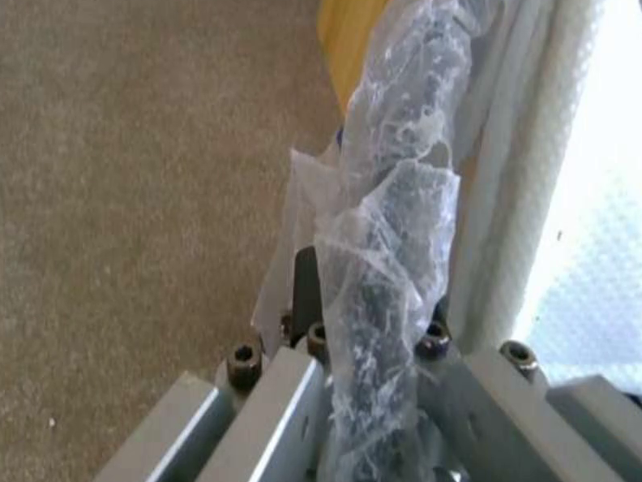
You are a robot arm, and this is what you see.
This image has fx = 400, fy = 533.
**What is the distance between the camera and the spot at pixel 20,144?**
34.8 centimetres.

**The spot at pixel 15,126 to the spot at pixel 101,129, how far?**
7.1 centimetres.

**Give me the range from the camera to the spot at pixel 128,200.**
34.9 centimetres.

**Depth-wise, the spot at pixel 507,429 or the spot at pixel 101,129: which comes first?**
The spot at pixel 507,429.

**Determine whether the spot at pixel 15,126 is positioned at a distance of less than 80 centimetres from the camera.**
Yes.

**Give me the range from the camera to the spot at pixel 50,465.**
24.0 centimetres.

